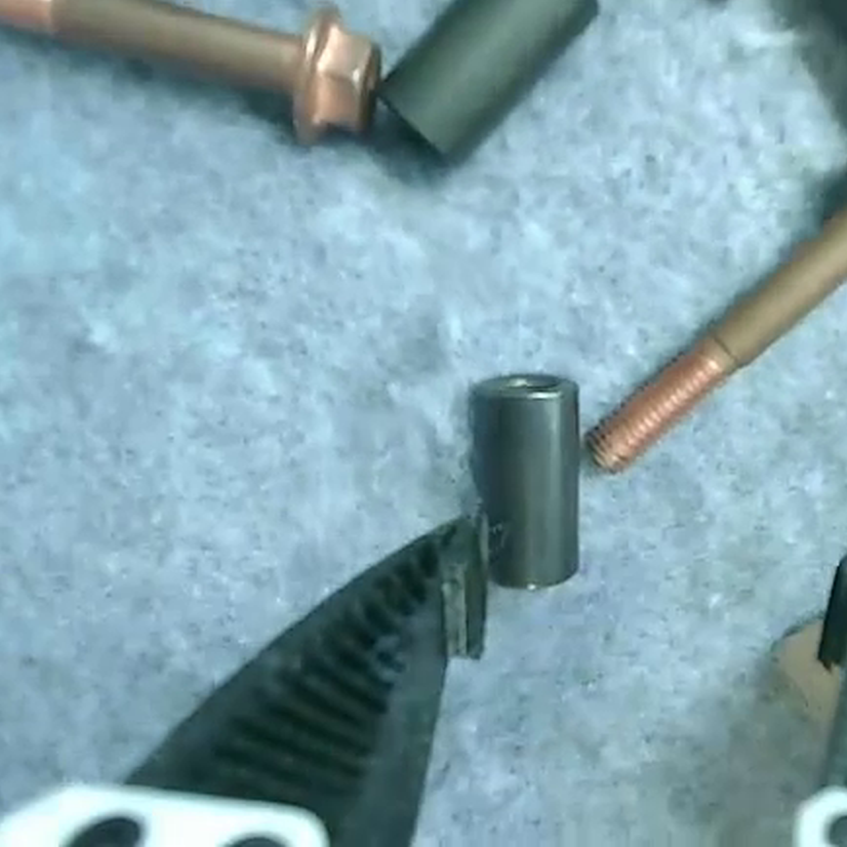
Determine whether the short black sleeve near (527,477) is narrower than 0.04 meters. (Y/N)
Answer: Y
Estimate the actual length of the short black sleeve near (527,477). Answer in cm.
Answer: 3.7 centimeters
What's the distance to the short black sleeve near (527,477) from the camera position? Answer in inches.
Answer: 5.8 inches
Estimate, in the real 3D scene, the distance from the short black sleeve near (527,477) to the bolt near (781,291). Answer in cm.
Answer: 5.4 centimeters
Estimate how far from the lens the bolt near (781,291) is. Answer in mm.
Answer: 152 millimeters
